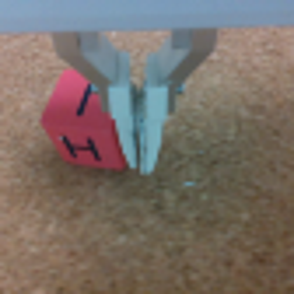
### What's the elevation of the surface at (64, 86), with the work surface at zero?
41mm.

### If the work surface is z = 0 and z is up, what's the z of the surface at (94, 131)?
38mm.

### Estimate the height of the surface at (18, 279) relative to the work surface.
0mm.

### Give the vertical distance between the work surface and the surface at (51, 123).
39mm.

